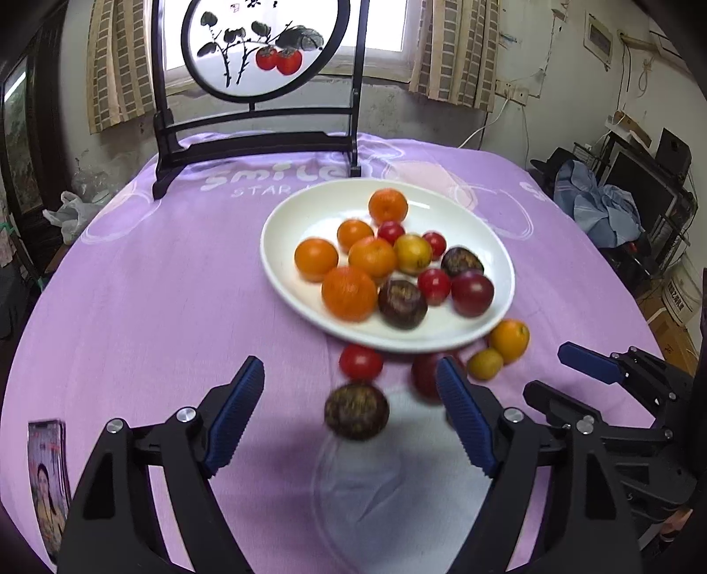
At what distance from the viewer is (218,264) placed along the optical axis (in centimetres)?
25.9

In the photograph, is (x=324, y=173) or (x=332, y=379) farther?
(x=324, y=173)

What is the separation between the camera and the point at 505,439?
0.06 metres

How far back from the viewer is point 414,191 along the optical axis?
0.34 m

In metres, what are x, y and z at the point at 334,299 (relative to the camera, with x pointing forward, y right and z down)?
(0.200, -0.011, 0.006)

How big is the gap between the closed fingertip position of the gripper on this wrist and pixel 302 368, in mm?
78

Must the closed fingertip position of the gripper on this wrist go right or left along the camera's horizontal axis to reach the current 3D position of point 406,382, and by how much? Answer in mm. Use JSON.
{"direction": "right", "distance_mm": 43}

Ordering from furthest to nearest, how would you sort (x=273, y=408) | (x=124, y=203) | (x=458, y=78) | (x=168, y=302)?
(x=458, y=78) > (x=124, y=203) > (x=168, y=302) > (x=273, y=408)

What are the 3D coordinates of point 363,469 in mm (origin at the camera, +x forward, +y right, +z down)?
(150, 9, 116)

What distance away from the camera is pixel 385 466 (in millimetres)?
151

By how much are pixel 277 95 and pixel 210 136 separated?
27.8cm

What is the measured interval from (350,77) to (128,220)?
0.92m

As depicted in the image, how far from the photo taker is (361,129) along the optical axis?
3.150 feet

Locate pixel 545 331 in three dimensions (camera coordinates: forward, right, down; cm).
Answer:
(23.2, 20.9, 4.3)

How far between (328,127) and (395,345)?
103.6cm

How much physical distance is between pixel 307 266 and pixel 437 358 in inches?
5.09

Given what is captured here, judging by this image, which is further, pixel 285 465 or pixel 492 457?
pixel 285 465

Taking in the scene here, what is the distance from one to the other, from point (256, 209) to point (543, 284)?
1.241 ft

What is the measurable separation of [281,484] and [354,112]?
0.48 m

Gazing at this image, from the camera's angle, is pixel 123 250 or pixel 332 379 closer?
pixel 332 379

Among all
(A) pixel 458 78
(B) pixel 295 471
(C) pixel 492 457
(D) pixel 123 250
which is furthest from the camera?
(A) pixel 458 78

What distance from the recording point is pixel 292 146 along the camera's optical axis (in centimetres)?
41.4

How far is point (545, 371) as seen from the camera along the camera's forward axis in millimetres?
201

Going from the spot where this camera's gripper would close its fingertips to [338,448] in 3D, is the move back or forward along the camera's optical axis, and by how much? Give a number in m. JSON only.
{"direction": "forward", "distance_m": 0.029}

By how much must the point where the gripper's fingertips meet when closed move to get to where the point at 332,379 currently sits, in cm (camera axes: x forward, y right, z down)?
(6.2, -1.3, 3.0)

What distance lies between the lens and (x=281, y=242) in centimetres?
26.3

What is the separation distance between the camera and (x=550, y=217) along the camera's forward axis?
38.9cm
